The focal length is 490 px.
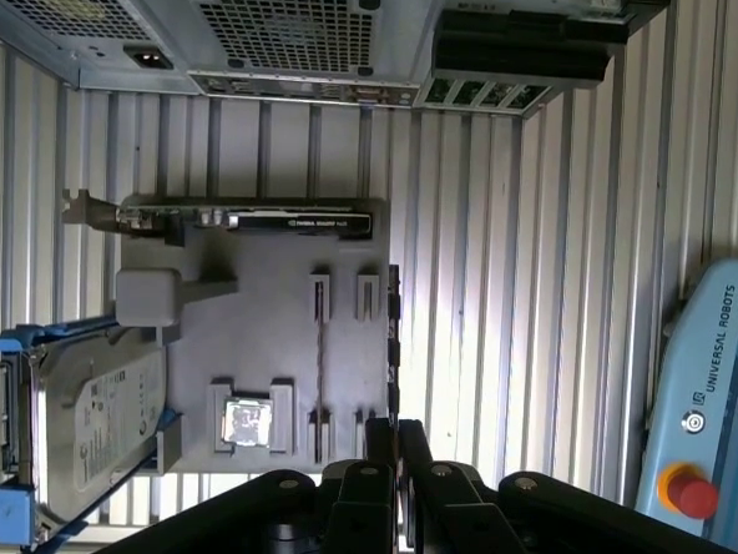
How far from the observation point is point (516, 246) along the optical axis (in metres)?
0.393

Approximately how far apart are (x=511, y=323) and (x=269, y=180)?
22.2 centimetres

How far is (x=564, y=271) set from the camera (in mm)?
395

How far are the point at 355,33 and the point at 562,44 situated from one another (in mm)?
105

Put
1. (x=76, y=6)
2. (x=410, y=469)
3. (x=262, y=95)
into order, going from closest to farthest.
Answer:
(x=410, y=469), (x=76, y=6), (x=262, y=95)

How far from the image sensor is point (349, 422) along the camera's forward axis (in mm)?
386

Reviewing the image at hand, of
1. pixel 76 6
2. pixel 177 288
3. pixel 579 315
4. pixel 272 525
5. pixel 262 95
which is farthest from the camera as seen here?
pixel 579 315

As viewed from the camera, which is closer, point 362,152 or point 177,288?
point 177,288

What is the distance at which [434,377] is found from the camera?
1.289ft

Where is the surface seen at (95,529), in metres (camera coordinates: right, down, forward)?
(-0.221, 0.204, 0.387)

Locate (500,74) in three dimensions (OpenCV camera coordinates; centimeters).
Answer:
(6.8, -10.4, 25.5)

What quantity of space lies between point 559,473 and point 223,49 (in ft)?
1.304

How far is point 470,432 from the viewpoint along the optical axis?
1.301ft

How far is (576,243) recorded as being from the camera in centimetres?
39.5

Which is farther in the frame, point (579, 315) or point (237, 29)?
point (579, 315)

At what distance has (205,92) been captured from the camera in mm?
366

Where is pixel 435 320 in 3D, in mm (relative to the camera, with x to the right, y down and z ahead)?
(53, 34, 391)

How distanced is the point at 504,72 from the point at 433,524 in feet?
0.745

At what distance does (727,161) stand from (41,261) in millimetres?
552

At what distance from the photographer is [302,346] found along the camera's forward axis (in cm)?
38.1

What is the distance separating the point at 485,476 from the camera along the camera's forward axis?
39.9cm

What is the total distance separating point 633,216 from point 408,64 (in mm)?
229

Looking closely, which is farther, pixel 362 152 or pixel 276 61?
pixel 362 152
